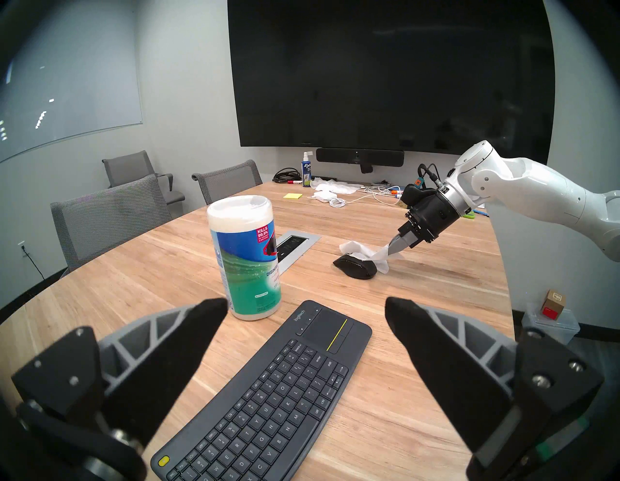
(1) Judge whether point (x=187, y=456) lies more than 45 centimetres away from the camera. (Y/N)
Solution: N.
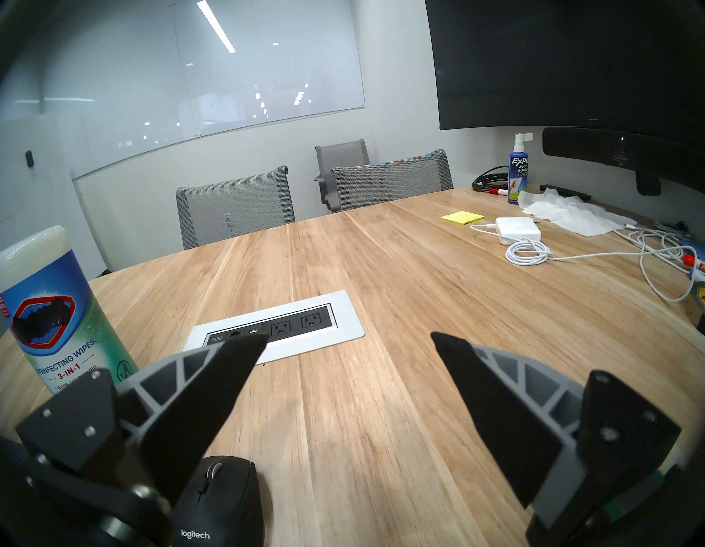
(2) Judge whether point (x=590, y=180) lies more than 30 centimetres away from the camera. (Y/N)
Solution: Y.
